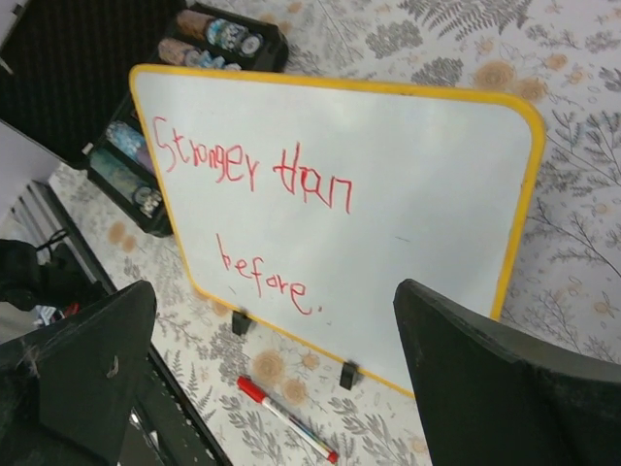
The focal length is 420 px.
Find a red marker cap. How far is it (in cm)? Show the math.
Pixel: (247, 387)
Edge pixels: (237, 378), (263, 399)
Size in the image = √((263 − 237)² + (399 − 378)²) = 33 px
Physical size ≈ 3.9 cm
Distance = focal length × physical size ÷ size in the image = 420 × 3.9 ÷ 33 = 49.6 cm
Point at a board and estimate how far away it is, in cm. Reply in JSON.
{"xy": [348, 184], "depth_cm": 30.2}
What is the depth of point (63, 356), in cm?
8.6
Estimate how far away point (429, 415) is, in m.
0.117
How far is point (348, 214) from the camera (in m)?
0.317
